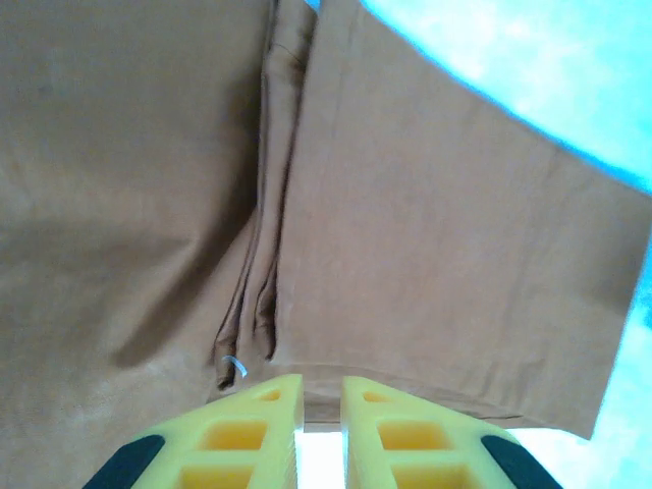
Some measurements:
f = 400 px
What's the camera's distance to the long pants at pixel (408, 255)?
0.270 m.
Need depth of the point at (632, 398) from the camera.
Maybe 0.393 m.
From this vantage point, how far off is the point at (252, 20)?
Roughly 0.221 m.
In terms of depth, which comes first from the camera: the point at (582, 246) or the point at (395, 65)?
The point at (395, 65), it seems.
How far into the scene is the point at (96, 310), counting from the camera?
Estimated at 0.209 m.
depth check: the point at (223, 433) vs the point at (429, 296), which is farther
The point at (429, 296) is further.
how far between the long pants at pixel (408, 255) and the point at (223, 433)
Around 0.214 m, point to point.
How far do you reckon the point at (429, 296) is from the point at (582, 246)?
Around 0.153 m.
